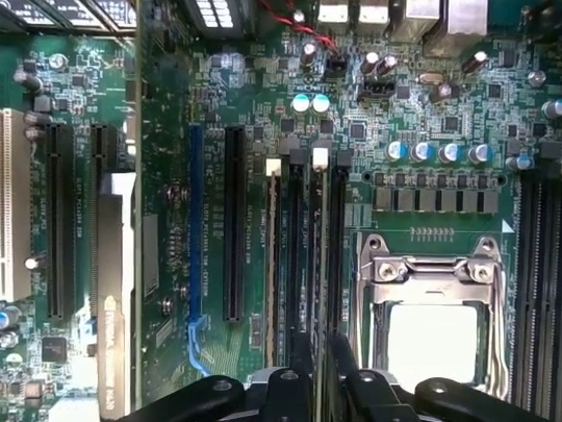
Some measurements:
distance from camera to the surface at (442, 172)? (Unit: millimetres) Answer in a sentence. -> The surface at (442, 172) is at a depth of 197 mm.
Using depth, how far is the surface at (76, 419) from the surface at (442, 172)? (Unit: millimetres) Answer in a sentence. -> Taking depth into account, the surface at (76, 419) and the surface at (442, 172) are 212 mm apart.
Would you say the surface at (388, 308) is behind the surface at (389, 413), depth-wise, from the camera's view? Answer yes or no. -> Yes.
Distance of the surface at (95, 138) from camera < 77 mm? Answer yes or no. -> No.
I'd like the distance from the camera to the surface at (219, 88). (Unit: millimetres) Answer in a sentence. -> The camera sees the surface at (219, 88) at a depth of 196 mm.
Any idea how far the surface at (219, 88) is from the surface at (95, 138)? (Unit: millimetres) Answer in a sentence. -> The estimated distance from the surface at (95, 138) to the surface at (219, 88) is 62 mm.
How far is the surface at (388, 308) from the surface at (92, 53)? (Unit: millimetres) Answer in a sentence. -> The surface at (388, 308) and the surface at (92, 53) sit about 185 mm from each other.
